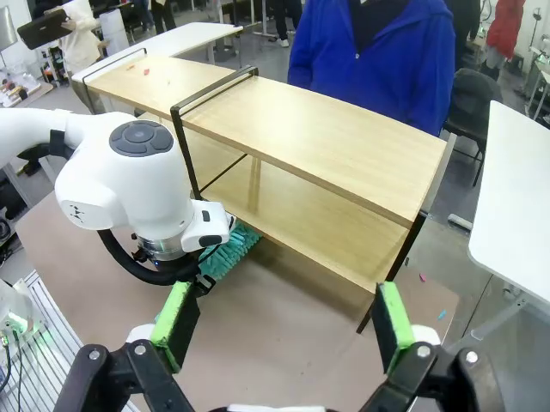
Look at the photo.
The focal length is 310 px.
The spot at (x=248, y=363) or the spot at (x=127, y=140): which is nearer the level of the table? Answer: the spot at (x=248, y=363)
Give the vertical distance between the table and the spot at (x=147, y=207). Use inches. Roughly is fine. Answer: approx. 14 inches
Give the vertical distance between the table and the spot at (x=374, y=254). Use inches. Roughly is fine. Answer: approx. 7 inches
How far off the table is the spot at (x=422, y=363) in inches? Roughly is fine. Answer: approx. 20 inches
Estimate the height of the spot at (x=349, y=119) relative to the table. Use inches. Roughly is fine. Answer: approx. 14 inches
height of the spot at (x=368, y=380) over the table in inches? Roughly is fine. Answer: approx. 0 inches
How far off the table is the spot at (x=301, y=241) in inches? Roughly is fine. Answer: approx. 6 inches
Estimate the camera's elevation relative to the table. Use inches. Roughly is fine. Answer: approx. 24 inches
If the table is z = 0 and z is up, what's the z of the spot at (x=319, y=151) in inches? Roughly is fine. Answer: approx. 14 inches
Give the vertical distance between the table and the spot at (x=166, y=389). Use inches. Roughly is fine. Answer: approx. 20 inches
